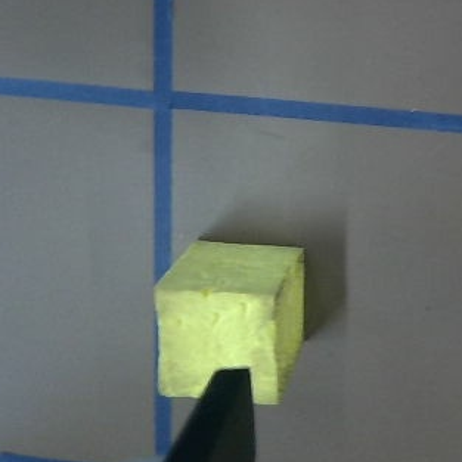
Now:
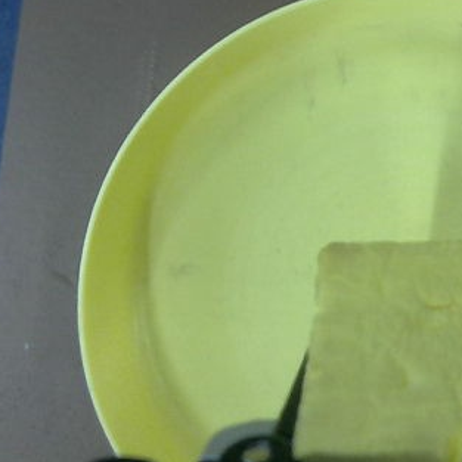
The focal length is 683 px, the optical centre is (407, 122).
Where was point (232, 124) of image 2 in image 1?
out of view
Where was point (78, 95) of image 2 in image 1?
out of view
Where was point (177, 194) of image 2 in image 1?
out of view
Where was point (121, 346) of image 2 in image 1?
out of view
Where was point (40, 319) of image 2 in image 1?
out of view
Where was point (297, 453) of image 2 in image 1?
on the gripper
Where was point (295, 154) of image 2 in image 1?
out of view
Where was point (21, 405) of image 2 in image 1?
out of view
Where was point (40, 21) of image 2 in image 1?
out of view
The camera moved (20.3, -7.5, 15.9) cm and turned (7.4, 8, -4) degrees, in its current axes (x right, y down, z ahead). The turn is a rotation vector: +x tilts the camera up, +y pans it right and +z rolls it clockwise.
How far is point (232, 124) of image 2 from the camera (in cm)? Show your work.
Match in image 1: out of view, so can't triangulate
Depth ≈ 20.1 cm
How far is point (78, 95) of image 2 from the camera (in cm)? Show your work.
Match in image 1: out of view, so can't triangulate
Depth ≈ 20.2 cm
